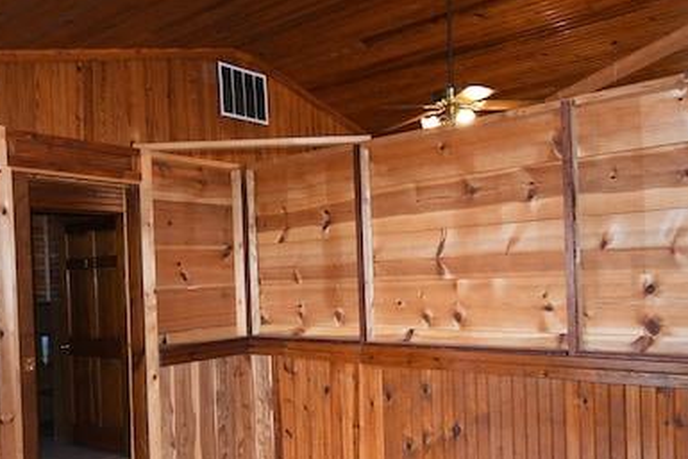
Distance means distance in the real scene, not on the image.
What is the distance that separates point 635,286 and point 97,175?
9.39 feet

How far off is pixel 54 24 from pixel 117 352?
9.13 feet

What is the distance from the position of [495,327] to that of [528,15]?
2.31m

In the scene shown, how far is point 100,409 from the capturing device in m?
5.44

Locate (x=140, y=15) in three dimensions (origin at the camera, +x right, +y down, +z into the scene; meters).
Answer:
(-1.23, -1.28, 3.85)

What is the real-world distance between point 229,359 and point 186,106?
1889 mm

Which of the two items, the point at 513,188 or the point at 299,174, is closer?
the point at 513,188

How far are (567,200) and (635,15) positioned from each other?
7.16 ft

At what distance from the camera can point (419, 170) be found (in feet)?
11.9

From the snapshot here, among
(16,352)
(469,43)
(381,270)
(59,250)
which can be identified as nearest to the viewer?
(16,352)

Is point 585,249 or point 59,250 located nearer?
point 585,249

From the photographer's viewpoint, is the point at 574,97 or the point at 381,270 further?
the point at 381,270

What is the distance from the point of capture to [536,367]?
3170 millimetres

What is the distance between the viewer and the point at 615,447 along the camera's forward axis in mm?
2976

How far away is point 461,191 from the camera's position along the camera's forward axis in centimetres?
347

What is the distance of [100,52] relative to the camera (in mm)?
4224

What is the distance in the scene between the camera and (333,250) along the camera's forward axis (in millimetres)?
4042

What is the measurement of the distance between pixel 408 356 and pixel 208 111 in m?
2.49

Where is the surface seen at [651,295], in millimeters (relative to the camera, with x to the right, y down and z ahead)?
(1333, 296, 2915)

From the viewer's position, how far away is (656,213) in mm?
2917

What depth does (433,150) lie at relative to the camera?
3579 millimetres

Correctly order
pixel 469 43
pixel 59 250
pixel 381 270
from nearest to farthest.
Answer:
1. pixel 381 270
2. pixel 469 43
3. pixel 59 250

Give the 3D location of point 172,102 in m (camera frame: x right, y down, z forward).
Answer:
(-1.25, -0.91, 4.63)
